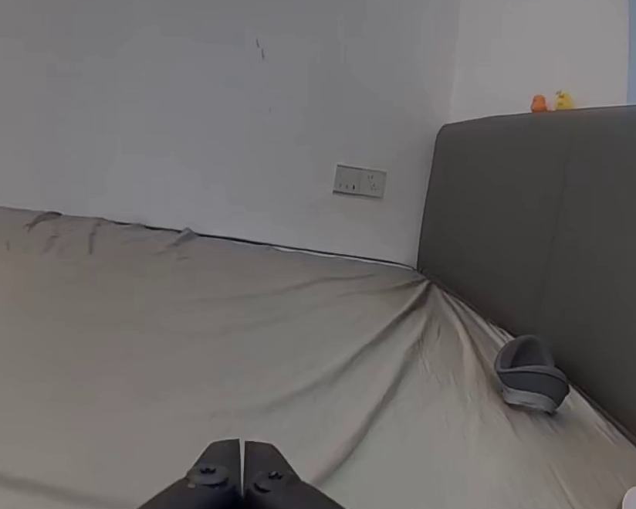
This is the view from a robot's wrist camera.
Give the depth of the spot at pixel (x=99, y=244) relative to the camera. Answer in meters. 1.098 m.
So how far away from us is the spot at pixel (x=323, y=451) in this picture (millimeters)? 453 mm.
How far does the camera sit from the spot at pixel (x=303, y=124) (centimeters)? 142.7 cm.
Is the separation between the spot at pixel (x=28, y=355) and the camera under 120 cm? Yes.
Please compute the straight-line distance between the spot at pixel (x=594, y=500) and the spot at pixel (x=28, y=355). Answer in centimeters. 75.0 cm.
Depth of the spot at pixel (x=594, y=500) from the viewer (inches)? 16.1 in.
